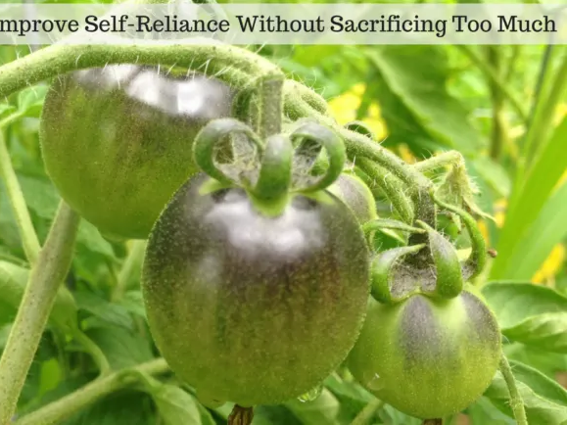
What's the as-the-crow-flies distance from the green tomato at (254, 292) to the tomato calyx at (271, 161) in m? Tell me briefly. Answer: Approximately 0.023 m.
I'd like to know the distance between the spot at (311, 309) and the spot at (317, 320). [m] Tell me briefly. Answer: Around 0.003 m, point to point.
How long would a straight line from the spot at (165, 26) to the spot at (137, 225) be in m? Answer in a sentence. Answer: I'd say 0.044 m.
Could you estimate how far the green tomato at (254, 292) is from the camera in m? Answer in a sentence. Answer: It's roughly 0.205 m from the lens.
